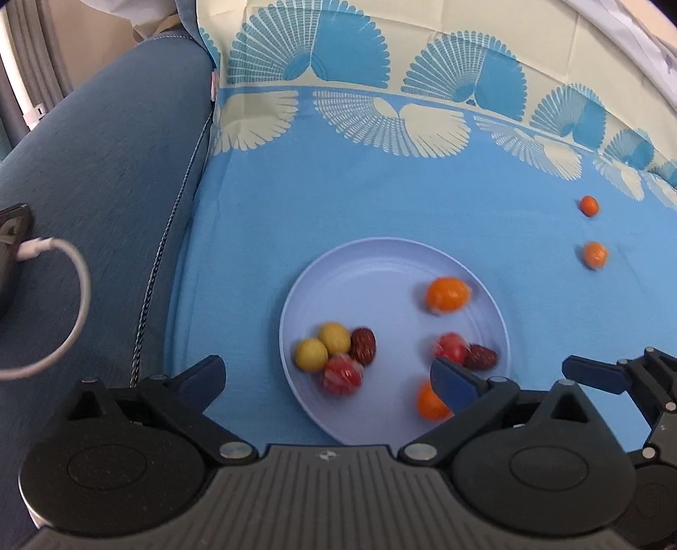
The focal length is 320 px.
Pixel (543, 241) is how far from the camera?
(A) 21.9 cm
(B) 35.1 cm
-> (B) 35.1 cm
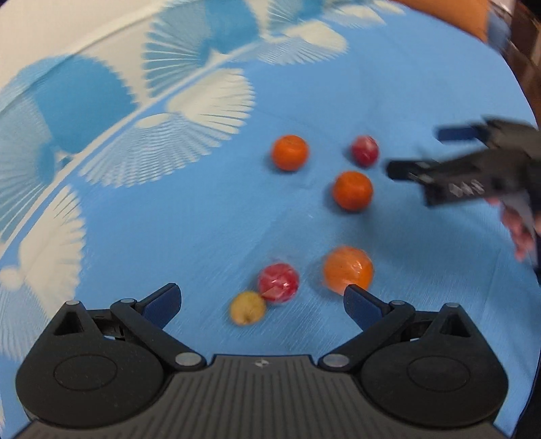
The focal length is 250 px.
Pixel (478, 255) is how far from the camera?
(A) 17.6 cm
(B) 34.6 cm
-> (A) 17.6 cm
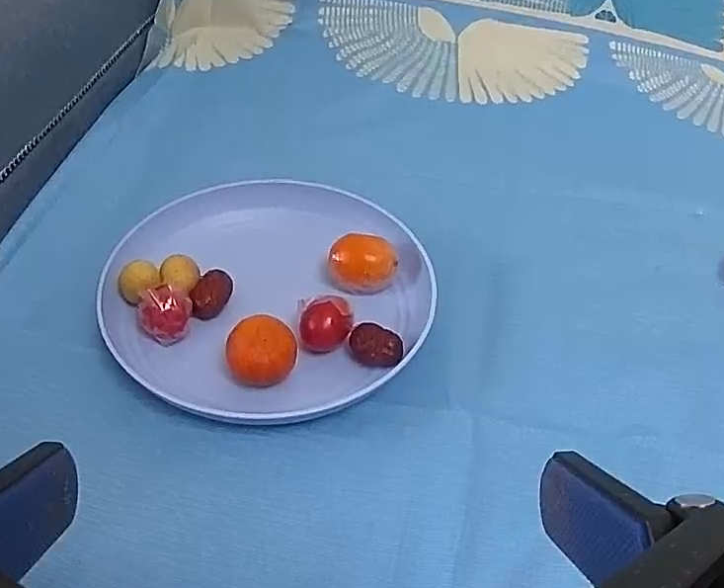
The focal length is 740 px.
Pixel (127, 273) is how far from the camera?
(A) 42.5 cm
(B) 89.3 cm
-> (A) 42.5 cm
